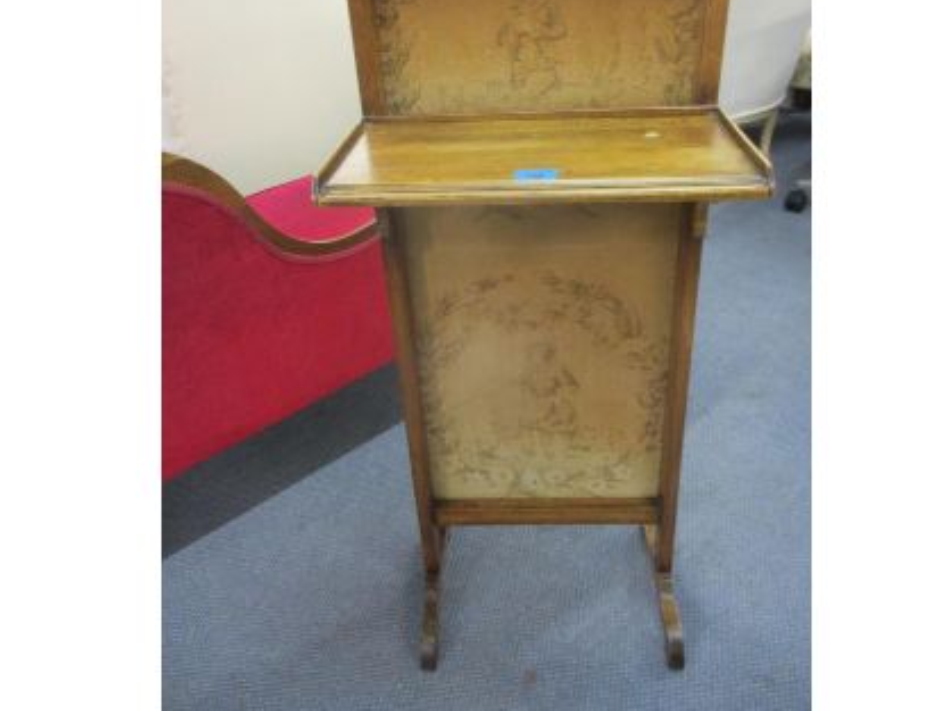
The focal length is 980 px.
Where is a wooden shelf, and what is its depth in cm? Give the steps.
Position in the image: (544, 157)
Edges: (321, 171), (762, 157)
Span in pixels = √((762 − 321)² + (171 − 157)²) = 441 px
True span ≈ 52.8 cm
Distance = focal length × true span ÷ span in pixels = 980 × 52.8 ÷ 441 = 117.3 cm
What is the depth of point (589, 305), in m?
1.46
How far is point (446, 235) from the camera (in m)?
1.40
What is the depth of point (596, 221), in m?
1.39
